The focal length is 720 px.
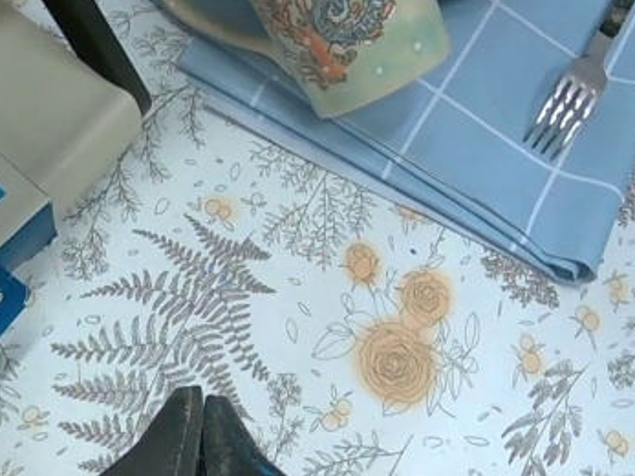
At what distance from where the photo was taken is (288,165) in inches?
15.68

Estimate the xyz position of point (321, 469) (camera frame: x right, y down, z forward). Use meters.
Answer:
(0.002, 0.112, 0.342)

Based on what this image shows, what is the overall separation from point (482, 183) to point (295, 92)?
0.117 meters

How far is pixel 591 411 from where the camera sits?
0.402 metres

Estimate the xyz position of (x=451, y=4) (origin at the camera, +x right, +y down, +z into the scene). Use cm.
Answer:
(7.9, -14.1, 47.1)

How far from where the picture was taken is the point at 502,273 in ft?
1.365

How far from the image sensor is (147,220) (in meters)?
0.361

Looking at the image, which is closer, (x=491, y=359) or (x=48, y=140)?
(x=48, y=140)

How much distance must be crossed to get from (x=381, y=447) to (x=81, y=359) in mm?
154

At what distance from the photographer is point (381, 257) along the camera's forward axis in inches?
15.58

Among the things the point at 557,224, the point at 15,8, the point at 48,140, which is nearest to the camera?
the point at 48,140

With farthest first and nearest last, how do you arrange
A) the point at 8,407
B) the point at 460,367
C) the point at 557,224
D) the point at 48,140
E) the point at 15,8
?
the point at 557,224, the point at 460,367, the point at 15,8, the point at 48,140, the point at 8,407

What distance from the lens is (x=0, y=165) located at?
11.07 inches

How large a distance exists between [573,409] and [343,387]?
0.130 metres

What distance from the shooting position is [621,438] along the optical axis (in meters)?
0.401

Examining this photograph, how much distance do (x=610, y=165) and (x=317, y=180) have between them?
17.4cm

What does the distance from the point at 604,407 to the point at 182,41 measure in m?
0.306

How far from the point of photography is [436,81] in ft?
1.469

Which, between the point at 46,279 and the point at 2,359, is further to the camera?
the point at 46,279

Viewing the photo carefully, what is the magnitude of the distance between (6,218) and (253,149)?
15.6 centimetres

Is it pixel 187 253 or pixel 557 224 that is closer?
pixel 187 253

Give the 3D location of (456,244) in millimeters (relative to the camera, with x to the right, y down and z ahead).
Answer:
(75, 4, 414)

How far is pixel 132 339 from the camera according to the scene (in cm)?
33.6
